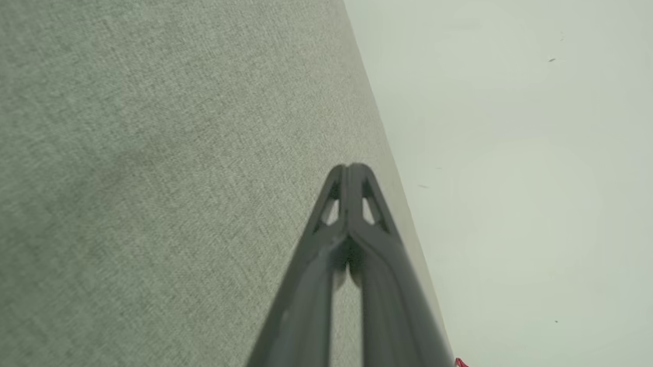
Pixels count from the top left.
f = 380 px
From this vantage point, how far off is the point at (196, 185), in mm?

about 164 millimeters

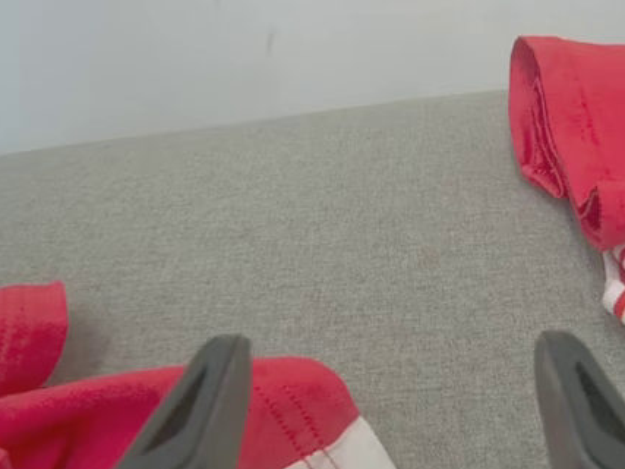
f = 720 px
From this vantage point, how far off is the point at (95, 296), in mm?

about 278 millimeters

